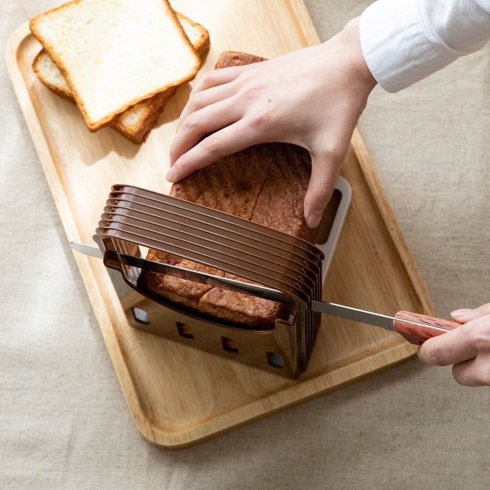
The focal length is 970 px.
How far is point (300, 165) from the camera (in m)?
0.711
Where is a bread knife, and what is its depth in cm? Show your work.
Position in the image: (399, 322)
Endpoints: (70, 245), (460, 325)
Size in pixels = √((460 − 70)² + (325 − 245)²) = 398 px
Real size ≈ 27.0 cm
Distance = focal length × real size / size in pixels = 970 × 27.0 / 398 = 65.8 cm
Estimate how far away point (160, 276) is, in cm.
68.7
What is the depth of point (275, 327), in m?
0.674
